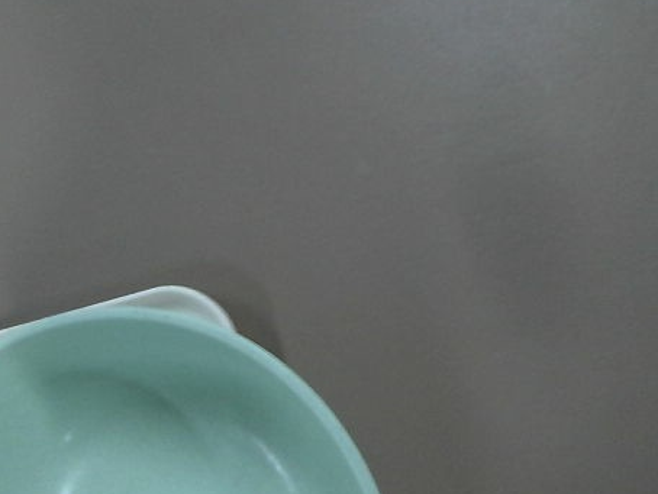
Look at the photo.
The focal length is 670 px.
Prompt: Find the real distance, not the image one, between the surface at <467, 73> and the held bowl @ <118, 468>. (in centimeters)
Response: It's about 22.5 centimeters.

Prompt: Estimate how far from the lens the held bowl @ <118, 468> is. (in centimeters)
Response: Close to 20.1 centimeters.

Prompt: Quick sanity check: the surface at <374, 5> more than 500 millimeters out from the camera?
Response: nope

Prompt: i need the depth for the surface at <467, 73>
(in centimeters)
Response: The surface at <467, 73> sits about 31.3 centimeters away.

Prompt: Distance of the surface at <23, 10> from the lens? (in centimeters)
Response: 36.7 centimeters.

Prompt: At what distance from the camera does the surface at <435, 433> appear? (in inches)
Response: Close to 11.9 inches.

